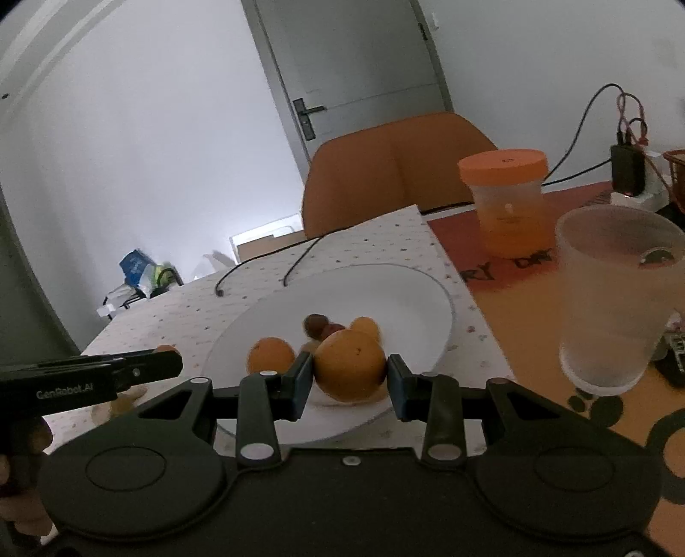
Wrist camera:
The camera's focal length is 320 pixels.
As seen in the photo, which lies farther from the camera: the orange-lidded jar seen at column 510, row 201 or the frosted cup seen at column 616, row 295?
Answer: The orange-lidded jar.
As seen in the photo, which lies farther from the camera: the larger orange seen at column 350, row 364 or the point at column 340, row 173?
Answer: The point at column 340, row 173.
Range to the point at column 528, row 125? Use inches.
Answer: About 33.4 in.
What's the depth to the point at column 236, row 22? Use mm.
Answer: About 1206 mm.
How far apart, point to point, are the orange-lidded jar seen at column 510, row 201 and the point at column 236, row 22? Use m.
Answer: About 1.792 m.
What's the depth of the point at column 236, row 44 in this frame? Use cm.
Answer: About 126.8 cm.
